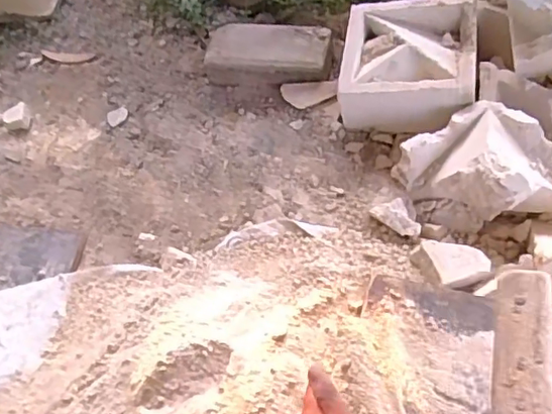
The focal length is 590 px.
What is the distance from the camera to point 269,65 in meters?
1.006

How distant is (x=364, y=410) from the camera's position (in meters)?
0.606

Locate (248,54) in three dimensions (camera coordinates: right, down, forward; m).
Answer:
(-0.047, -0.264, 1.022)

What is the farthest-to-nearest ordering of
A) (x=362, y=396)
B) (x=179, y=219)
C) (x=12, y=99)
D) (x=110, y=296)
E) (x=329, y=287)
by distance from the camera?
(x=12, y=99) > (x=179, y=219) > (x=110, y=296) > (x=329, y=287) > (x=362, y=396)

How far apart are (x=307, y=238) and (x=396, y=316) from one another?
0.591ft

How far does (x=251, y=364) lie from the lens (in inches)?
25.51

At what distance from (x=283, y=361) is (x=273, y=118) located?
0.470m

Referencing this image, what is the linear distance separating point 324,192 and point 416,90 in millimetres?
199

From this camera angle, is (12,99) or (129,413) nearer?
(129,413)

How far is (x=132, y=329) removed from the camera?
28.42 inches

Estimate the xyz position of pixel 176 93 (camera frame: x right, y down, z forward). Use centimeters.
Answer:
(-18.0, -20.4, 107.0)

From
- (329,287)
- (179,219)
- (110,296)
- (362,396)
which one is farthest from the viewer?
(179,219)

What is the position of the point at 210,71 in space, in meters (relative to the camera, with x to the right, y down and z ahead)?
(-0.115, -0.238, 1.038)

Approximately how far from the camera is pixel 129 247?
0.879 metres

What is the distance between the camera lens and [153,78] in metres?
1.113

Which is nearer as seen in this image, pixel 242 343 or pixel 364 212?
pixel 242 343

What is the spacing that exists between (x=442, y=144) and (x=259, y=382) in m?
0.415

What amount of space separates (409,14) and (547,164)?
340 mm

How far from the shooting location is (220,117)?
1.021 m

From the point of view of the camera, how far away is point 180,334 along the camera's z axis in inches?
26.14

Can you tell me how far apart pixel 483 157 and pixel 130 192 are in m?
0.533

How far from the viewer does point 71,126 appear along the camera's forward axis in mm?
1066

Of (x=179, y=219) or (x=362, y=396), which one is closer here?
(x=362, y=396)
